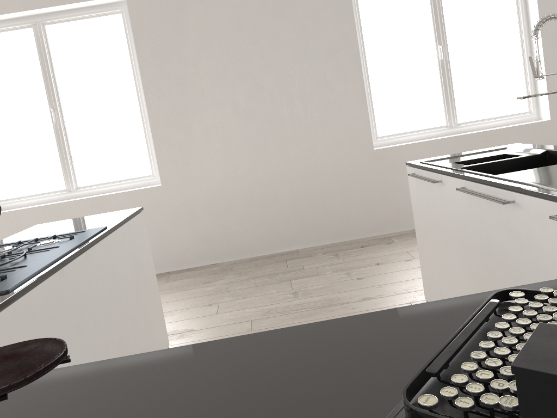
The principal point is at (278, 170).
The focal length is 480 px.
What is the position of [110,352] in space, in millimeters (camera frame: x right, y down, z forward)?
(-628, 682, 1798)

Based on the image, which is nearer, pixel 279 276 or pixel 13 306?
pixel 13 306

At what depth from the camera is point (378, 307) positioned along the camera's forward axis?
9.71 ft

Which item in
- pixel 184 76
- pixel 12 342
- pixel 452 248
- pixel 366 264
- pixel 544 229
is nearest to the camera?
pixel 12 342

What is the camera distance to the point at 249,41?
4467 millimetres

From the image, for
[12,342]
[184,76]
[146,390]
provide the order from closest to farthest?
1. [146,390]
2. [12,342]
3. [184,76]

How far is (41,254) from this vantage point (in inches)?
66.9

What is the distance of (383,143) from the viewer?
4785mm

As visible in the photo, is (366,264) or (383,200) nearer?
(366,264)

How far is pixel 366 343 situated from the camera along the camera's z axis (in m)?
0.65

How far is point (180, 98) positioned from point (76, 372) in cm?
394

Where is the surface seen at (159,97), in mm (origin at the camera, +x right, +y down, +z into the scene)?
(-1111, -677, 4475)

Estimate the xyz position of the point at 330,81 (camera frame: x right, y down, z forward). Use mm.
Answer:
(495, -834, 4530)

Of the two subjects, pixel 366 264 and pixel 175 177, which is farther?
pixel 175 177

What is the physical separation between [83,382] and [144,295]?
1758mm

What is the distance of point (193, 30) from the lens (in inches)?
175

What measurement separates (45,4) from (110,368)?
447cm

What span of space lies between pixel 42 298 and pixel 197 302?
7.56 feet

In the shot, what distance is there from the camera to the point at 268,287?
12.0 ft

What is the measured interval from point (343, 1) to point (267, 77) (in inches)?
39.0

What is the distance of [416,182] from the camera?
8.22 ft

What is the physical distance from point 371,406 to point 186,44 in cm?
428

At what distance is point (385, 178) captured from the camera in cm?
463
